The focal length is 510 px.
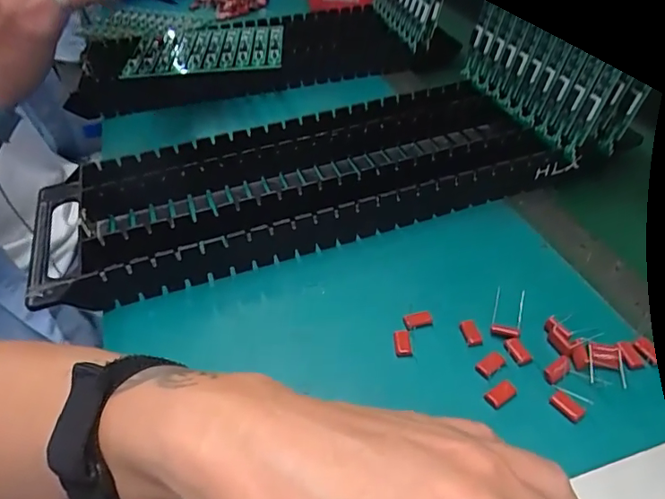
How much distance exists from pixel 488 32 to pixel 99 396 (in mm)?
435

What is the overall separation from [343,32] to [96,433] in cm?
58.9

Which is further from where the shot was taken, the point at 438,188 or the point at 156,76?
the point at 156,76

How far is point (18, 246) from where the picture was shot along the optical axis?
1.892 feet

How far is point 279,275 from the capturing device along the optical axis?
0.359m

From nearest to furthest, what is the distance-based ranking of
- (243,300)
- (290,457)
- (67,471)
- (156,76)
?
(290,457)
(67,471)
(243,300)
(156,76)

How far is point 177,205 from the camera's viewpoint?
41.5 cm

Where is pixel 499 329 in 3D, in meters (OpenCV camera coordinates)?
(0.099, 0.048, 0.305)

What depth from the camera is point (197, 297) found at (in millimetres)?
350

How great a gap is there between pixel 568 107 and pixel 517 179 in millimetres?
65

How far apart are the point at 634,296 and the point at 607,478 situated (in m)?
0.127

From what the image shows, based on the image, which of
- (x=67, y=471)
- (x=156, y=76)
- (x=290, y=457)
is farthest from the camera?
(x=156, y=76)

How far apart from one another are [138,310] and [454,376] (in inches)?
8.15

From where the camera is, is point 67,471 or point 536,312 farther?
point 536,312

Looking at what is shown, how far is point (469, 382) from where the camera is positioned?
0.285 m

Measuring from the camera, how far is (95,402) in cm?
19.7

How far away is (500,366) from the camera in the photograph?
0.290 meters

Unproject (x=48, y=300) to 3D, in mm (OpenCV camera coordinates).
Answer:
(-176, 31, 319)

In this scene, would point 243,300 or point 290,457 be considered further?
point 243,300

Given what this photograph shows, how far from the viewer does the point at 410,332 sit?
0.309m

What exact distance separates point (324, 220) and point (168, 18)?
1.660 feet

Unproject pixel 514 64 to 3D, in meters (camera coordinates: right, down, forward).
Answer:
(0.155, -0.157, 0.437)

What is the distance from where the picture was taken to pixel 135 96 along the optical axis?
0.521m
